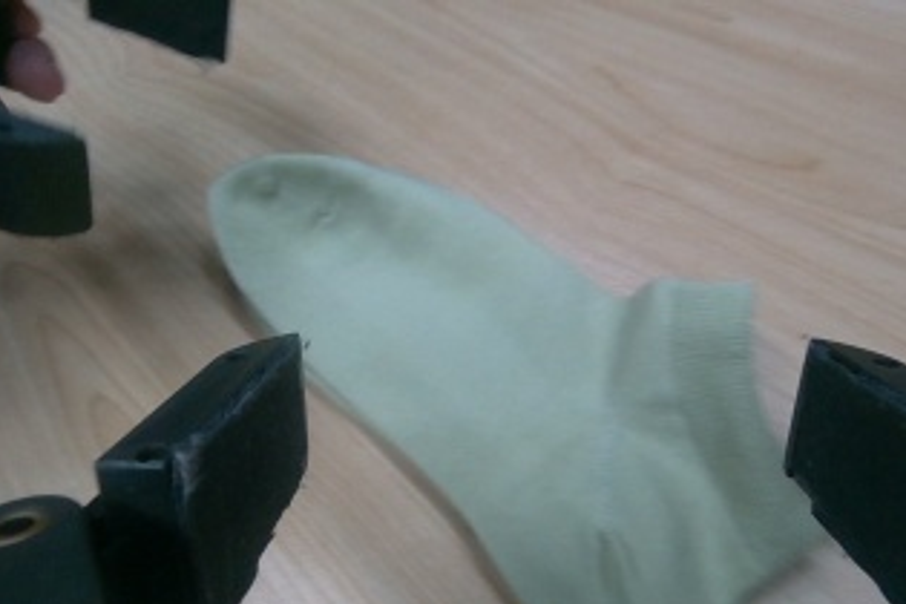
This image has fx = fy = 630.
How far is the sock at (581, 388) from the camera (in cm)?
18.2
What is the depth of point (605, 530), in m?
0.150
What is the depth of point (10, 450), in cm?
19.5
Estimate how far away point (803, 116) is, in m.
0.229
